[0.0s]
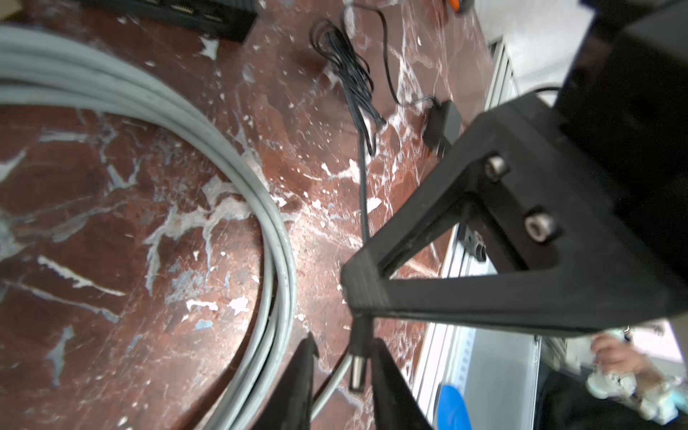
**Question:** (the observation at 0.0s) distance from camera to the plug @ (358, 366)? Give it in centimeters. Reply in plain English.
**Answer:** About 8.3 cm from the camera.

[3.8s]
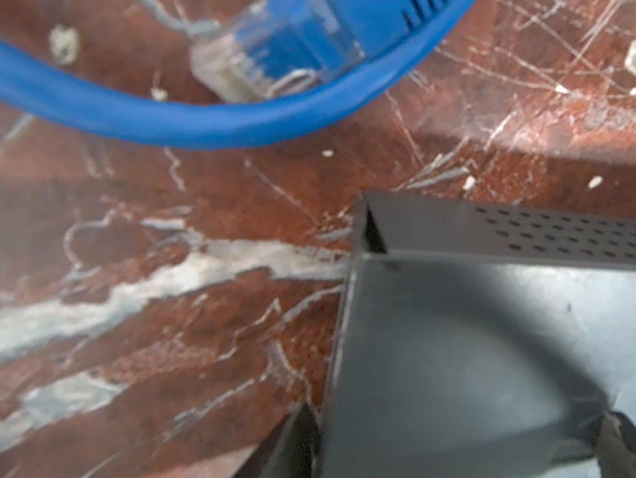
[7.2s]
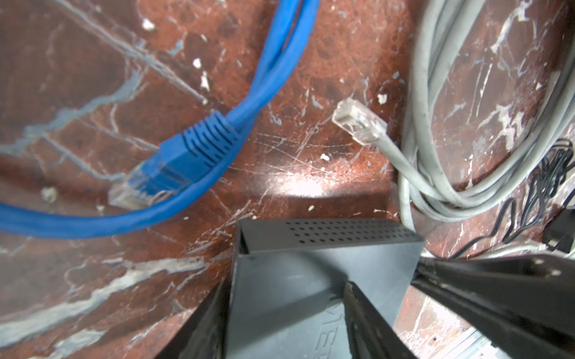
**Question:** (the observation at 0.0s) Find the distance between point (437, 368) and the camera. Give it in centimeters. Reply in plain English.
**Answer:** The camera is 29.5 cm from point (437, 368).

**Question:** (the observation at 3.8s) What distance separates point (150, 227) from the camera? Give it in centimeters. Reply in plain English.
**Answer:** That's 9.1 cm.

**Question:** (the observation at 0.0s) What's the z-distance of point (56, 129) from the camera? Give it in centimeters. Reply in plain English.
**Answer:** Approximately 10.1 cm.

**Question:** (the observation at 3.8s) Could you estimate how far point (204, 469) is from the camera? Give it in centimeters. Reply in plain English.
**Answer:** The camera is 11.4 cm from point (204, 469).

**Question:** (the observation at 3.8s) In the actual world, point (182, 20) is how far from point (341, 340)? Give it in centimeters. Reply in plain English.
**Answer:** I'd say 5.1 cm.

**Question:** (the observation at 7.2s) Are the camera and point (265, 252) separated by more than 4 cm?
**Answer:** Yes.

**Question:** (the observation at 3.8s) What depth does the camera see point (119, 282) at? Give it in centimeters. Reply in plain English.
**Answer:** I'd say 9.5 cm.

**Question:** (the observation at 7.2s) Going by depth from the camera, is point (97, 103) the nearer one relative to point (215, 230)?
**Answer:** Yes.

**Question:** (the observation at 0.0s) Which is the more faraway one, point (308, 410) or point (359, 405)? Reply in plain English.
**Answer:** Point (359, 405) is further.

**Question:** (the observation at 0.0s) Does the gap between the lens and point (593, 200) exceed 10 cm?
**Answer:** No.

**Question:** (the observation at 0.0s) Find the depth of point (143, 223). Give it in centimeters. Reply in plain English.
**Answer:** Depth: 11.9 cm.

